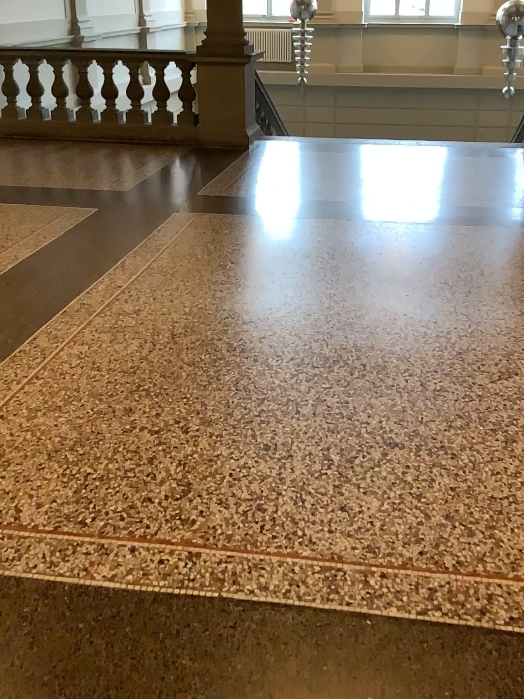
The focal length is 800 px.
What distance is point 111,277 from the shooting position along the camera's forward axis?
14.3 ft

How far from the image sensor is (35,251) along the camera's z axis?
187 inches

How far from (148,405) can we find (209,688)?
4.46 feet

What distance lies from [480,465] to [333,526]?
0.59 m

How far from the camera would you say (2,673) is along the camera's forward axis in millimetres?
1917

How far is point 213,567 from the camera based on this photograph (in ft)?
7.29

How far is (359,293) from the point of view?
164 inches

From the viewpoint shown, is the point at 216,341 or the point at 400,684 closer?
the point at 400,684

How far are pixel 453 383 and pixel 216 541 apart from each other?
133 cm

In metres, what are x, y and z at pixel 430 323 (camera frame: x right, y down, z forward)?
(0.81, -0.13, 3.78)

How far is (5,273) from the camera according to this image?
4447 mm

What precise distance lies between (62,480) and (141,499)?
29 centimetres

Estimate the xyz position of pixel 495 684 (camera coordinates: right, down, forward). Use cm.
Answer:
(53, 76, 185)

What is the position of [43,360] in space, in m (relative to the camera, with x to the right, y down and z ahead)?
(-0.92, 0.04, 3.45)

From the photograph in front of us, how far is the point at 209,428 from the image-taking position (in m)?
2.91

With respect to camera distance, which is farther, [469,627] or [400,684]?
[469,627]

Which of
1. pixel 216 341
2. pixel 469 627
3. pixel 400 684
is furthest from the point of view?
pixel 216 341

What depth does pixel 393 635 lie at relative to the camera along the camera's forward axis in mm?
1991

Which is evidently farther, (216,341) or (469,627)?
(216,341)

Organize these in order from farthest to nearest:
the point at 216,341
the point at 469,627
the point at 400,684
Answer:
the point at 216,341 > the point at 469,627 > the point at 400,684

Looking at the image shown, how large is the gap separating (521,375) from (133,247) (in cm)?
251

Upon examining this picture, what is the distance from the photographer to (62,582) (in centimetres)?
218

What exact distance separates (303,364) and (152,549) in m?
1.28
